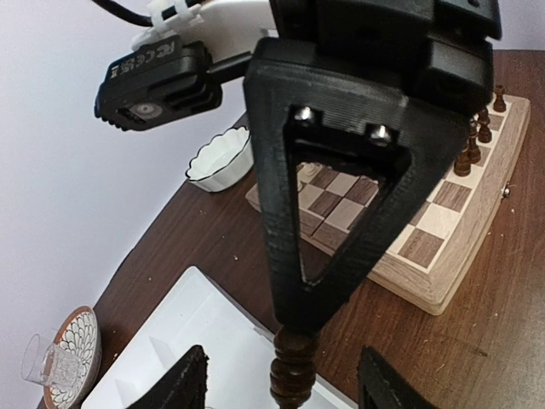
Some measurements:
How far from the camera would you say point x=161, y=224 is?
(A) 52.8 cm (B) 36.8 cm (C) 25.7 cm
A
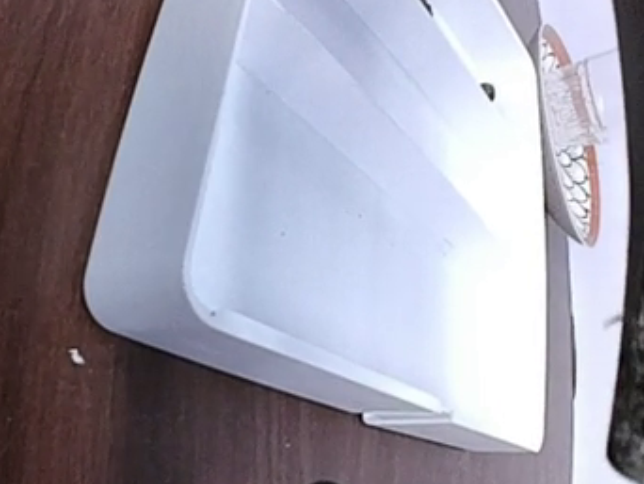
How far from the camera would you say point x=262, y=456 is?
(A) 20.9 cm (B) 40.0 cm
A
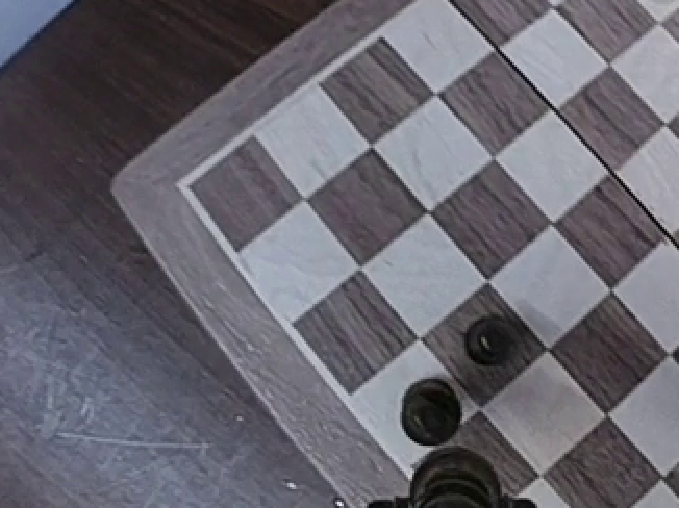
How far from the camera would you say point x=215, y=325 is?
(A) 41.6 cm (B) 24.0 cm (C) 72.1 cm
B
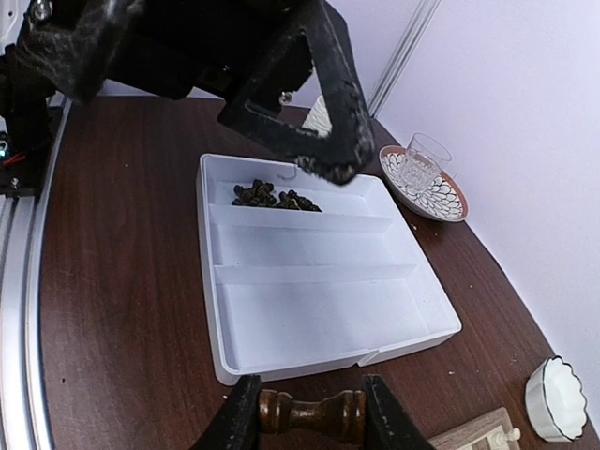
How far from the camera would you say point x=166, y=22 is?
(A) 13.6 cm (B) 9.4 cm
B
